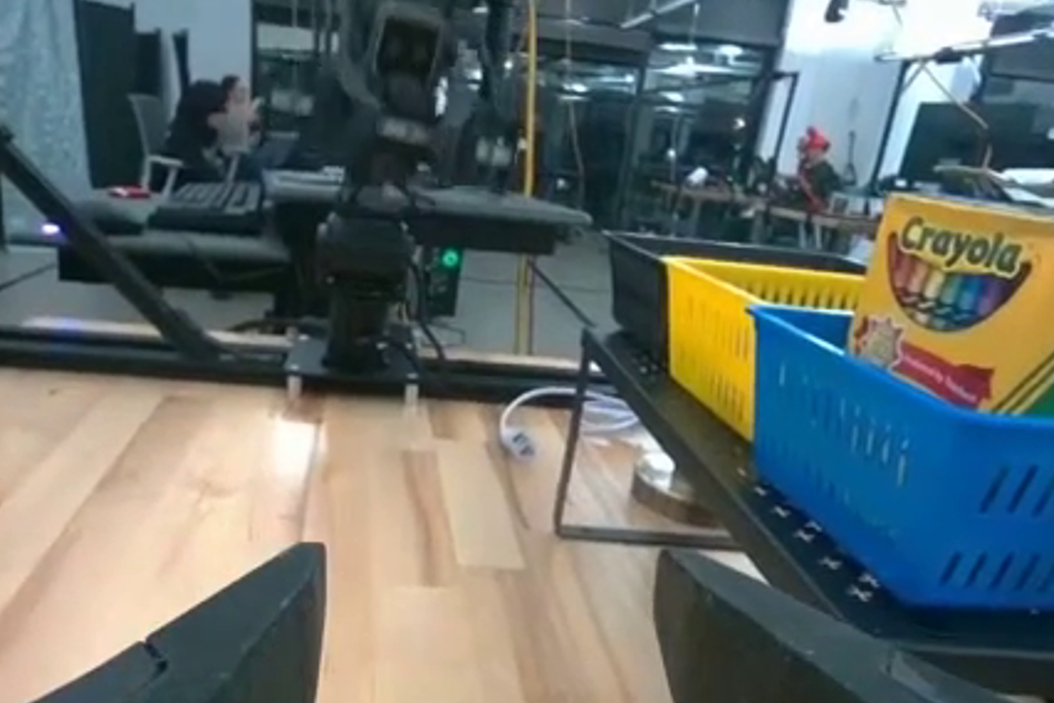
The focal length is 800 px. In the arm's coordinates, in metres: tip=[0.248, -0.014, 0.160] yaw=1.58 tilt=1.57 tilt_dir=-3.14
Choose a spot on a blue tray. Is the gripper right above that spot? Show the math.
Blue tray: pixel (995, 511)
Going straight down, the gripper lands: below the image
Error right in the image ≈ 0.129 m
Error up in the image ≈ 0.079 m
Image right, in the arm's axes = (cos(yaw), sin(yaw)) = (cos(1.58), sin(1.58)) = (-0.009, 1.000)
Image up, in the arm's axes = (-sin(yaw), cos(yaw)) = (-1.000, -0.009)
Move = error right × image right + error up × image up = 0.129 × (-0.009, 1.000) + 0.079 × (-1.000, -0.009) = (-0.080, 0.128) m
Target = tip + move = (0.248, -0.014) + (-0.080, 0.128) = (0.168, 0.114) m
Length of the move = √((-0.080)² + 0.128²) = 0.151 m
Lined up (within 0.02 m)? 0.151 ≥ 0.02, so no
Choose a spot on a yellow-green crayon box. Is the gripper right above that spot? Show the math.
Yellow-green crayon box: pixel (1008, 293)
Going straight down, the gripper lands: below the image
Error right in the image ≈ 0.136 m
Error up in the image ≈ 0.110 m
Image right, in the arm's axes = (cos(yaw), sin(yaw)) = (cos(1.58), sin(1.58)) = (-0.009, 1.000)
Image up, in the arm's axes = (-sin(yaw), cos(yaw)) = (-1.000, -0.009)
Move = error right × image right + error up × image up = 0.136 × (-0.009, 1.000) + 0.110 × (-1.000, -0.009) = (-0.111, 0.135) m
Target = tip + move = (0.248, -0.014) + (-0.111, 0.135) = (0.137, 0.121) m
Length of the move = √((-0.111)² + 0.135²) = 0.175 m
Lined up (within 0.02 m)? 0.175 ≥ 0.02, so no
